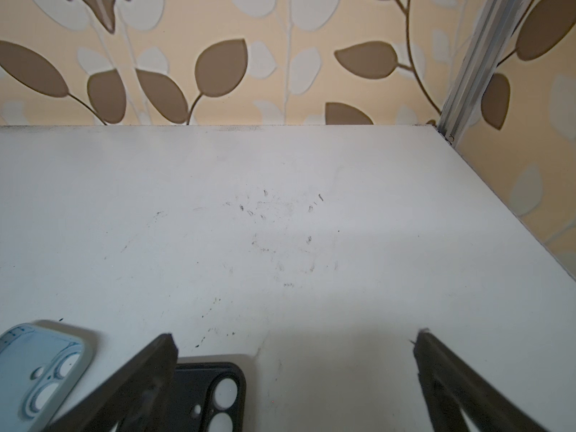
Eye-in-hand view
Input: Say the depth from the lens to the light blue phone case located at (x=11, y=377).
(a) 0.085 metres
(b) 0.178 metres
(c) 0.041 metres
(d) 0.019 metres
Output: b
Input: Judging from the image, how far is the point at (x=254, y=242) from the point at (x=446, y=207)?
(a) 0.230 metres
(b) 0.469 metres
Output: a
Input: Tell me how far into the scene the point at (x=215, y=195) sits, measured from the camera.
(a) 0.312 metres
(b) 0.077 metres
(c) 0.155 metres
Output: a
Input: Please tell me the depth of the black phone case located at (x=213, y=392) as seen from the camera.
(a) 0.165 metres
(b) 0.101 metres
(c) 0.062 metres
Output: a
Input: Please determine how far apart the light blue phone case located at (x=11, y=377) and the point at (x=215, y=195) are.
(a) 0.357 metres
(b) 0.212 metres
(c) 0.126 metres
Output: b
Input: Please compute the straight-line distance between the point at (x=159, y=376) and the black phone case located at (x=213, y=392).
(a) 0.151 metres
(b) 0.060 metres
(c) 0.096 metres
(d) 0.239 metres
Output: c
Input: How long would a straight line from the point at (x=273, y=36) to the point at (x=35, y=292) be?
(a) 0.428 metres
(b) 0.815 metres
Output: a
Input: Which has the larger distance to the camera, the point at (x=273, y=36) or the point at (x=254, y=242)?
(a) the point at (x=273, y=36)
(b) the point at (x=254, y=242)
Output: a
